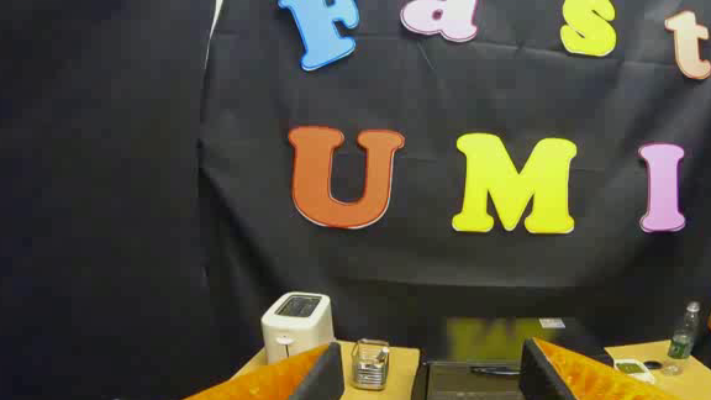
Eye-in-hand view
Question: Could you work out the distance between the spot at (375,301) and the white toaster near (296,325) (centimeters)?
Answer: They're about 31.0 centimeters apart.

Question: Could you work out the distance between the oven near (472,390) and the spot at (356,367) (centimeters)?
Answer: They're about 27.3 centimeters apart.

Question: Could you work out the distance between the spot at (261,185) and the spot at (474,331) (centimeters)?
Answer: They're about 63.7 centimeters apart.

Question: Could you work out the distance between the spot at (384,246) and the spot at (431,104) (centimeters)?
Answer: They're about 42.0 centimeters apart.

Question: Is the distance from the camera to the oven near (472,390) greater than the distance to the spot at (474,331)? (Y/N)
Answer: N.

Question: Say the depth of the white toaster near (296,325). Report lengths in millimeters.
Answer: That's 711 millimeters.

